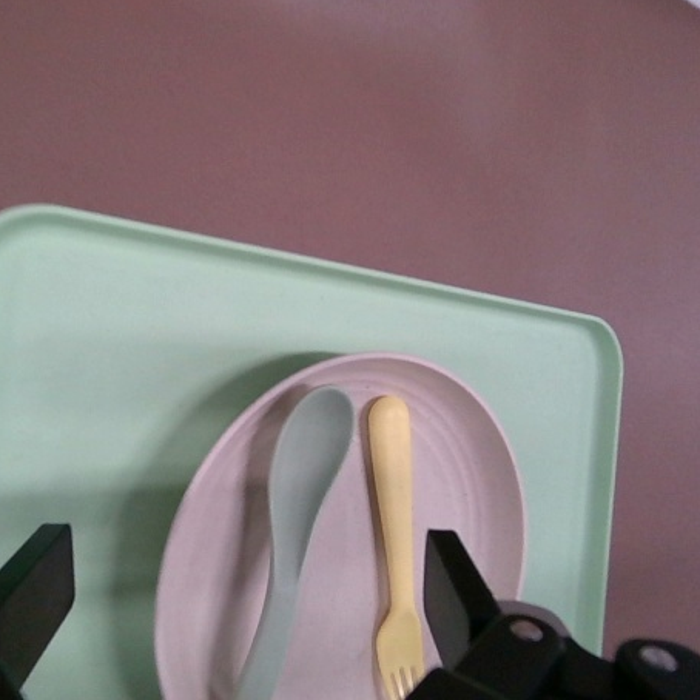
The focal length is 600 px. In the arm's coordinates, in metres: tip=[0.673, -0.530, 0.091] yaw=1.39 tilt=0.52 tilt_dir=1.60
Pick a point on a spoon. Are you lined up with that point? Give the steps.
Spoon: at (315, 438)
Going straight down, the gripper lands at: (175, 510)
Error right in the image ≈ 0.063 m
Error up in the image ≈ 0.021 m
Image right, in the arm's axes = (cos(yaw), sin(yaw)) = (cos(1.39), sin(1.39)) = (0.180, 0.984)
Image up, in the arm's axes = (-sin(yaw), cos(yaw)) = (-0.984, 0.180)
Move = error right × image right + error up × image up = 0.063 × (0.180, 0.984) + 0.021 × (-0.984, 0.180) = (-0.009, 0.066) m
Target = tip + move = (0.673, -0.530) + (-0.009, 0.066) = (0.664, -0.464) m
Length of the move = √((-0.009)² + 0.066²) = 0.067 m
Lined up (within 0.02 m)? 0.067 ≥ 0.02, so no
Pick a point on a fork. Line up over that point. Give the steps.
Fork: at (390, 437)
Going straight down, the gripper lands at: (175, 510)
Error right in the image ≈ 0.102 m
Error up in the image ≈ 0.018 m
Image right, in the arm's axes = (cos(yaw), sin(yaw)) = (cos(1.39), sin(1.39)) = (0.180, 0.984)
Image up, in the arm's axes = (-sin(yaw), cos(yaw)) = (-0.984, 0.180)
Move = error right × image right + error up × image up = 0.102 × (0.180, 0.984) + 0.018 × (-0.984, 0.180) = (0.001, 0.104) m
Target = tip + move = (0.673, -0.530) + (0.001, 0.104) = (0.674, -0.426) m
Length of the move = √(0.001² + 0.104²) = 0.104 m
Lined up to begin with (within 0.02 m)? 0.104 ≥ 0.02, so no
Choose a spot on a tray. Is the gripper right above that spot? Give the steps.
Tray: at (102, 344)
Going straight down, the gripper lands at: (175, 510)
Error right in the image ≈ -0.020 m
Error up in the image ≈ 0.061 m
Image right, in the arm's axes = (cos(yaw), sin(yaw)) = (cos(1.39), sin(1.39)) = (0.180, 0.984)
Image up, in the arm's axes = (-sin(yaw), cos(yaw)) = (-0.984, 0.180)
Move = error right × image right + error up × image up = -0.020 × (0.180, 0.984) + 0.061 × (-0.984, 0.180) = (-0.064, -0.009) m
Target = tip + move = (0.673, -0.530) + (-0.064, -0.009) = (0.609, -0.539) m
Length of the move = √((-0.064)² + (-0.009)²) = 0.065 m
Lined up (within 0.02 m)? 0.065 ≥ 0.02, so no
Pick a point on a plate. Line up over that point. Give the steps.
Plate: at (464, 475)
Going straight down, the gripper lands at: (175, 510)
Error right in the image ≈ 0.151 m
Error up in the image ≈ -0.006 m, ignoring height (the point only appears above the landing spot because of the viewpoint)
Image right, in the arm's axes = (cos(yaw), sin(yaw)) = (cos(1.39), sin(1.39)) = (0.180, 0.984)
Image up, in the arm's axes = (-sin(yaw), cos(yaw)) = (-0.984, 0.180)
Move = error right × image right + error up × image up = 0.151 × (0.180, 0.984) + (-0.006) × (-0.984, 0.180) = (0.033, 0.148) m
Target = tip + move = (0.673, -0.530) + (0.033, 0.148) = (0.706, -0.382) m
Length of the move = √(0.033² + 0.148²) = 0.152 m
Lined up to begin with (within 0.02 m)? 0.152 ≥ 0.02, so no
